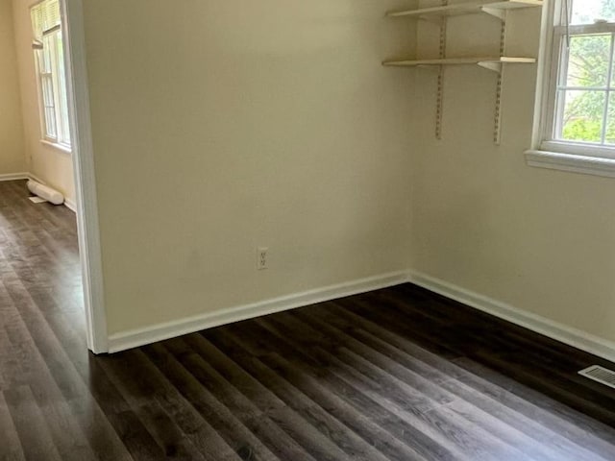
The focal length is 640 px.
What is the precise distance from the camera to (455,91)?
3.69 metres

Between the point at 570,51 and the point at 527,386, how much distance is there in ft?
5.30

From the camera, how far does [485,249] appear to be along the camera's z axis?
3.67m

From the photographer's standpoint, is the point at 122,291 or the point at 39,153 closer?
the point at 122,291

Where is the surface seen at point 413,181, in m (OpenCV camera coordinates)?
(0.68, -0.31, 4.07)

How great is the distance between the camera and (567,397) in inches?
108

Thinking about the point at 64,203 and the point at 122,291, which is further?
the point at 64,203

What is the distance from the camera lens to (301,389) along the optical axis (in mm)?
2803

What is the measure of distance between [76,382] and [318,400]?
3.56 feet

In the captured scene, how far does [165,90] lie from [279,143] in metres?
0.70

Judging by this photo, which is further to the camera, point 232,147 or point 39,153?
point 39,153

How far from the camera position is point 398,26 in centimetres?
381

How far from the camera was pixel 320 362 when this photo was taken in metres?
3.06

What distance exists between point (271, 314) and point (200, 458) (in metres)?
1.41

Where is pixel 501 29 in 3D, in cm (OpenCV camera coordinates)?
(102, -106, 336)

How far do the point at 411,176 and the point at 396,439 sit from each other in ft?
6.65

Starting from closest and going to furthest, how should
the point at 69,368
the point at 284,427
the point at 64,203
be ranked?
the point at 284,427 < the point at 69,368 < the point at 64,203

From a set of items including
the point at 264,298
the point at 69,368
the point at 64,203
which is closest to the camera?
the point at 69,368

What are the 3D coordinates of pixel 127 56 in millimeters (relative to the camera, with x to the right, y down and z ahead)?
(-833, -806, 2961)

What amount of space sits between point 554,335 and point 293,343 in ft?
4.45

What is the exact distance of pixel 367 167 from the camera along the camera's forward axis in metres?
3.87

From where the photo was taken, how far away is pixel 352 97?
3.71 metres

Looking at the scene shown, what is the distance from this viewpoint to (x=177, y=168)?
10.5 feet
